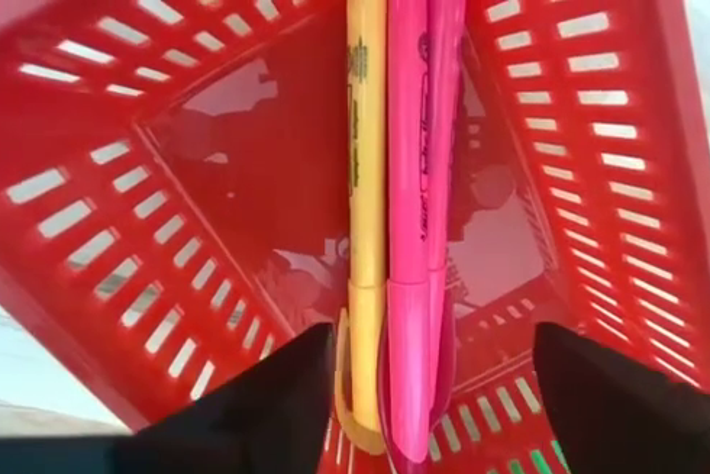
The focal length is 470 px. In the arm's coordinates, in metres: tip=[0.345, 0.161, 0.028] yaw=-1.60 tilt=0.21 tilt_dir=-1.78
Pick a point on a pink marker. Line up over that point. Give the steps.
Pink marker: at (415, 218)
Going straight down, the gripper lands at: (419, 308)
Gap right in the picture ≈ -0.001 m
Gap up in the picture ≈ 0.025 m
Picture right, in the arm's axes = (cos(yaw), sin(yaw)) = (cos(-1.60), sin(-1.60)) = (-0.029, -1.000)
Picture up, in the arm's axes = (-sin(yaw), cos(yaw)) = (1.000, -0.029)
Move = gap right × picture right + gap up × picture up = -0.001 × (-0.029, -1.000) + 0.025 × (1.000, -0.029) = (0.025, 0.000) m
Target = tip + move = (0.345, 0.161) + (0.025, 0.000) = (0.370, 0.161) m
Length of the move = √(0.025² + 0.000²) = 0.025 m
Already lined up (within 0.02 m)? 0.025 ≥ 0.02, so no
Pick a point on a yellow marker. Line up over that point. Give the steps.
Yellow marker: at (365, 189)
Going straight down, the gripper lands at: (419, 308)
Gap right in the picture ≈ -0.013 m
Gap up in the picture ≈ 0.032 m
Picture right, in the arm's axes = (cos(yaw), sin(yaw)) = (cos(-1.60), sin(-1.60)) = (-0.029, -1.000)
Picture up, in the arm's axes = (-sin(yaw), cos(yaw)) = (1.000, -0.029)
Move = gap right × picture right + gap up × picture up = -0.013 × (-0.029, -1.000) + 0.032 × (1.000, -0.029) = (0.032, 0.012) m
Target = tip + move = (0.345, 0.161) + (0.032, 0.012) = (0.377, 0.173) m
Length of the move = √(0.032² + 0.012²) = 0.034 m
Already lined up (within 0.02 m)? 0.034 ≥ 0.02, so no
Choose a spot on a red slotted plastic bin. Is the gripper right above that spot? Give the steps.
Red slotted plastic bin: at (190, 247)
Going straight down, the gripper lands at: (419, 308)
Gap right in the picture ≈ -0.059 m
Gap up in the picture ≈ 0.018 m
Picture right, in the arm's axes = (cos(yaw), sin(yaw)) = (cos(-1.60), sin(-1.60)) = (-0.029, -1.000)
Picture up, in the arm's axes = (-sin(yaw), cos(yaw)) = (1.000, -0.029)
Move = gap right × picture right + gap up × picture up = -0.059 × (-0.029, -1.000) + 0.018 × (1.000, -0.029) = (0.020, 0.058) m
Target = tip + move = (0.345, 0.161) + (0.020, 0.058) = (0.365, 0.219) m
Length of the move = √(0.020² + 0.058²) = 0.061 m
Lined up (within 0.02 m)? 0.061 ≥ 0.02, so no
